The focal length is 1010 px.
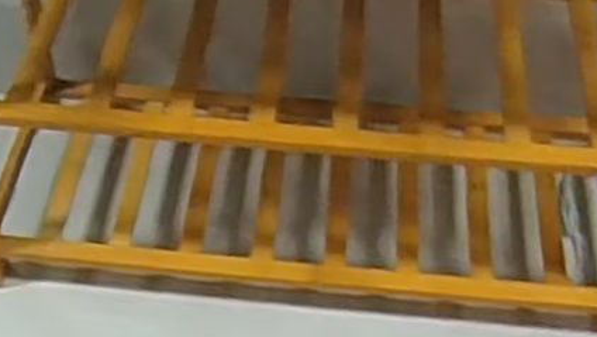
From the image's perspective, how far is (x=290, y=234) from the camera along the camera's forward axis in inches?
42.71

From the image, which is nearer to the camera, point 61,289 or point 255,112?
point 255,112

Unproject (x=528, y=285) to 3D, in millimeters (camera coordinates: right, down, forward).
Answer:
(224, 113, 1003)

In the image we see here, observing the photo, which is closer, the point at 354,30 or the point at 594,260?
the point at 354,30

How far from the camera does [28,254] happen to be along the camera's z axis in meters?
0.975

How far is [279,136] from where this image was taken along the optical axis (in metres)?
0.855

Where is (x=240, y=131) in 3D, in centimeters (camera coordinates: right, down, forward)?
(-5.0, -3.2, 85.7)

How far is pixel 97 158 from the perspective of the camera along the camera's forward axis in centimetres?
109.6

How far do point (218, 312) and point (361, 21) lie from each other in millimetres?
300

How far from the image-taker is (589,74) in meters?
0.902

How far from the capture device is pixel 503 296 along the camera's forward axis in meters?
1.001

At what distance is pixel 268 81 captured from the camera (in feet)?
2.937

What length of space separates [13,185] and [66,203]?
0.059m

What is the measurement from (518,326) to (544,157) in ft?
0.629

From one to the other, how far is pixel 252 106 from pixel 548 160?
0.253 metres

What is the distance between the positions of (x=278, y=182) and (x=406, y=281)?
6.53 inches

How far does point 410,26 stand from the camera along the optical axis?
950 mm

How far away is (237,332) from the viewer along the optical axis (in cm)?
92.6

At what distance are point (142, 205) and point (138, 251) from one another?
0.279 feet

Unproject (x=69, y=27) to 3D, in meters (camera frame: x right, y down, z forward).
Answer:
(-0.262, -0.161, 1.135)

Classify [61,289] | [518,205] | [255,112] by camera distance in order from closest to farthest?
[255,112] < [61,289] < [518,205]

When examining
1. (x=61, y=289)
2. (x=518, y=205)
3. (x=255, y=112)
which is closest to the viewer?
(x=255, y=112)
